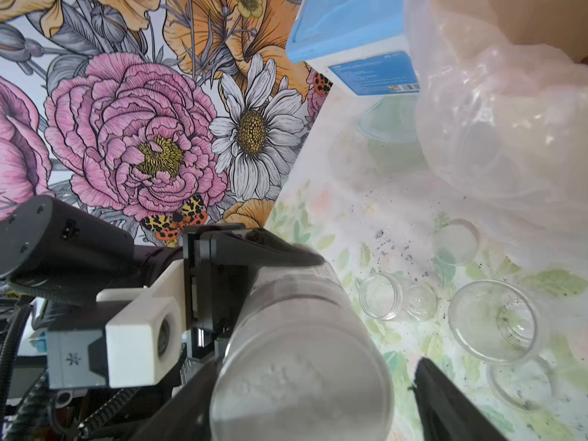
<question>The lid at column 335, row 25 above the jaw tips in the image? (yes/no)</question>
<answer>Yes.</answer>
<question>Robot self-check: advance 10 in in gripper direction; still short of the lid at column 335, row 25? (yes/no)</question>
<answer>yes</answer>
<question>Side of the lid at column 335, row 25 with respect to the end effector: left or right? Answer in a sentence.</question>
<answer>To reach the lid at column 335, row 25, the hand has to go right.</answer>
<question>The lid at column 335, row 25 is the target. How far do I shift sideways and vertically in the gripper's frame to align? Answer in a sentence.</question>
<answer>To center the lid at column 335, row 25 on the tool axis, the gripper moves 1.0 in right and 7.1 in up.</answer>
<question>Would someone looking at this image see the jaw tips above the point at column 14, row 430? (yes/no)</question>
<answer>Yes.</answer>
